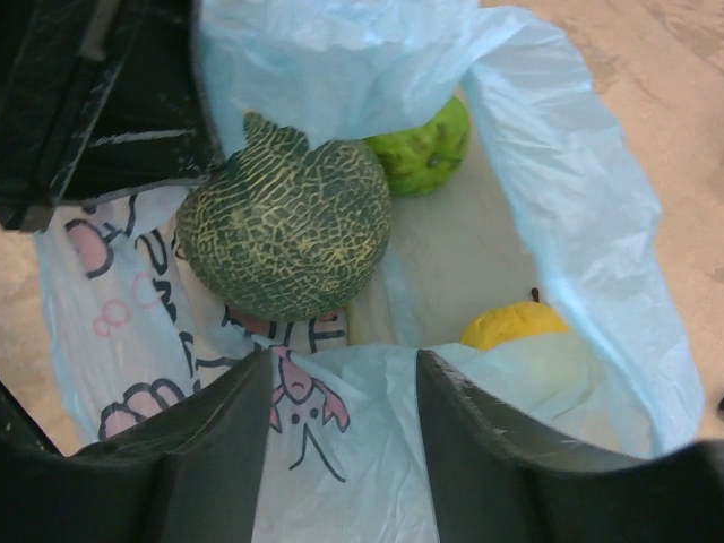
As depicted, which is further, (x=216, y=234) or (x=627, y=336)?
(x=216, y=234)

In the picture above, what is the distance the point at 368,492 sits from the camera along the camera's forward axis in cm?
24.0

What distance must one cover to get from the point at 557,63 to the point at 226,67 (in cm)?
10.2

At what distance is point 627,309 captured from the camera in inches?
5.90

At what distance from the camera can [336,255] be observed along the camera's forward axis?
0.765ft

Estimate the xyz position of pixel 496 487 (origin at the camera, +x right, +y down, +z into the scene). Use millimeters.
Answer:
(17, 28, 63)

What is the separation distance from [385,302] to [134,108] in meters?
0.210

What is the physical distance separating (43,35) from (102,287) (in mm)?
95

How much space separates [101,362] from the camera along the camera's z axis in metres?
0.168

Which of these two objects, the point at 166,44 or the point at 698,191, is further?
the point at 698,191

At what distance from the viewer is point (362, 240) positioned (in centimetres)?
24.1

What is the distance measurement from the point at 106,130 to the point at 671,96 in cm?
40.0

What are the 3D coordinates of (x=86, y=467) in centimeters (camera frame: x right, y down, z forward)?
(-2.3, 1.6, 4.0)

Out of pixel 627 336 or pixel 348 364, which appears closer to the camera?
pixel 627 336

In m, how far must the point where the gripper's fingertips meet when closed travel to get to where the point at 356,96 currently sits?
0.082

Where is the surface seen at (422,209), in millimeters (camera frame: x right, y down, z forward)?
(42, -43, 348)

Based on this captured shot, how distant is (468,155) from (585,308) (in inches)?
9.35

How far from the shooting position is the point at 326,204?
22.5 cm

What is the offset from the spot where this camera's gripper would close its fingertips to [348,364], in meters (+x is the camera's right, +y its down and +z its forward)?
(-0.002, 0.021, 0.112)

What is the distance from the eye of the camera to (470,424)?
0.281 ft

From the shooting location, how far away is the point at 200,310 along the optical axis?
11.68 inches

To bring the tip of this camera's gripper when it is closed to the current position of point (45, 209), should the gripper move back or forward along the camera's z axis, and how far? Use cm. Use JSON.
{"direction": "back", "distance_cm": 2.5}

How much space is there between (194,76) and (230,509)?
4.93 inches

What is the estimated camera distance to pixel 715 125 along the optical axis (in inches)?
14.49

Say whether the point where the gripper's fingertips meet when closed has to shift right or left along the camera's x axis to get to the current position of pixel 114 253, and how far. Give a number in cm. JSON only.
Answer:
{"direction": "left", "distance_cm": 8.4}

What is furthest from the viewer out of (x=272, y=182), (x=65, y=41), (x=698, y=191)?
(x=698, y=191)

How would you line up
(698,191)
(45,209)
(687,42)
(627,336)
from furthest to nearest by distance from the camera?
1. (687,42)
2. (698,191)
3. (627,336)
4. (45,209)
